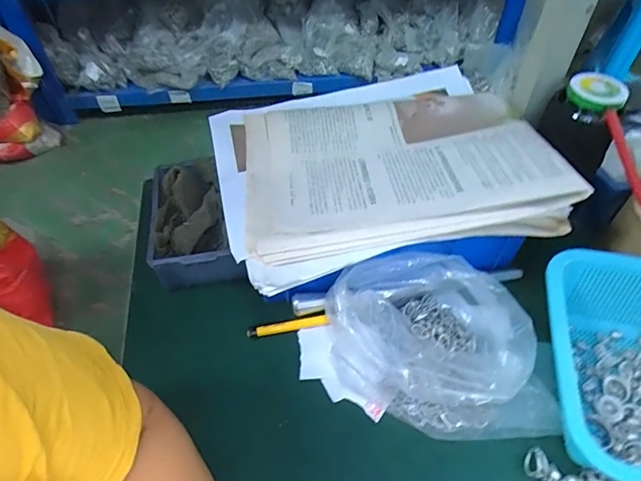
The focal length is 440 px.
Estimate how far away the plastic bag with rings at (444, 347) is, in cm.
37.6
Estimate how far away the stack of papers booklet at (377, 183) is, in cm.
42.7
